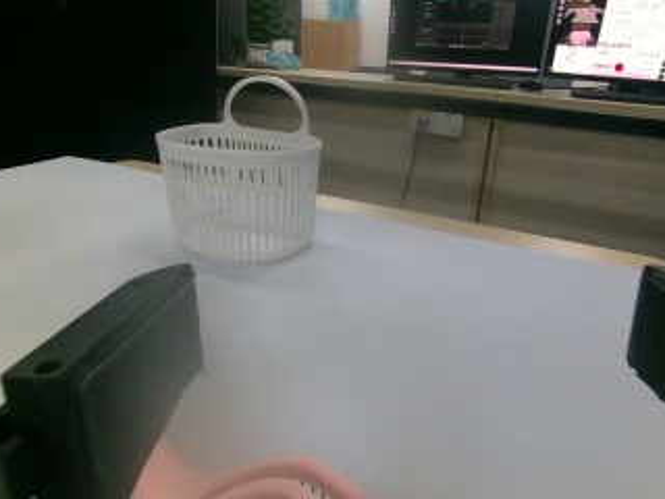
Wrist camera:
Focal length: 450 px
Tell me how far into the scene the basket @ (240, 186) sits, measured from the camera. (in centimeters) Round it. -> 35 centimeters
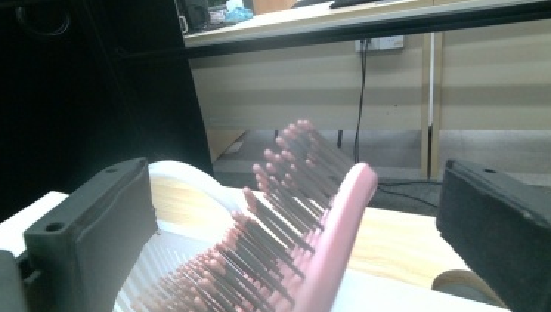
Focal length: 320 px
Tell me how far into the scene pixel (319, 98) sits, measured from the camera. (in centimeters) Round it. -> 141 centimeters
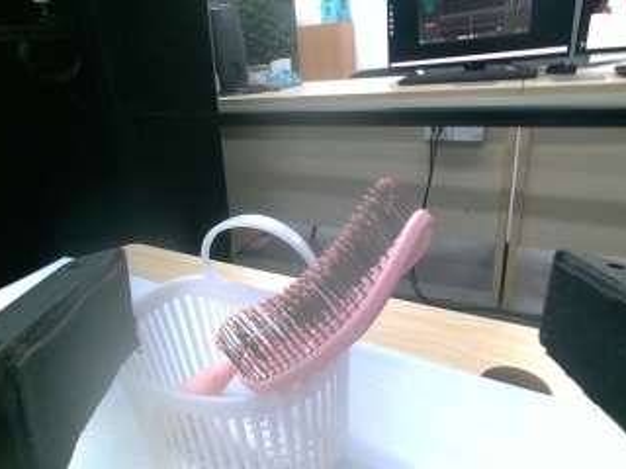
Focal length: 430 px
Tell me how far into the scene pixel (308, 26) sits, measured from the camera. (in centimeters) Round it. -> 406 centimeters
